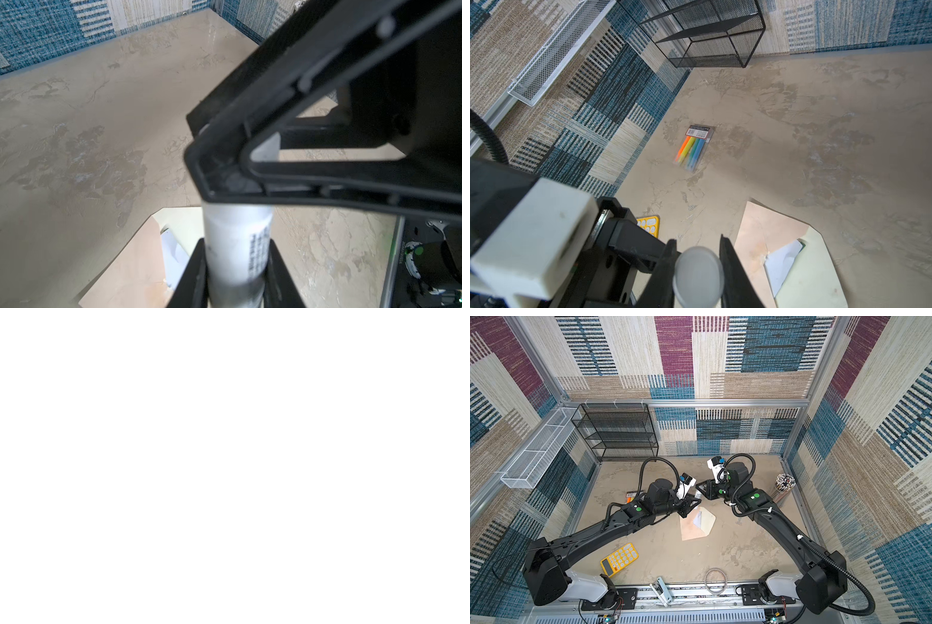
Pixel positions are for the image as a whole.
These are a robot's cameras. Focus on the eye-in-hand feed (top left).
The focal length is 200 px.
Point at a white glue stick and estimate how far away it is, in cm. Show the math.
Location: (238, 260)
Edge pixels: (207, 261), (266, 264)
Size in pixels = sqrt((266 - 207)^2 + (264 - 261)^2) = 59 px
True size ≈ 2.1 cm
Depth = focal length * true size / size in pixels = 200 * 2.1 / 59 = 7.1 cm
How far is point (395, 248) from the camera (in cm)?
36.6
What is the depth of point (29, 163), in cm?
29.7
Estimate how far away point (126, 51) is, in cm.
46.4
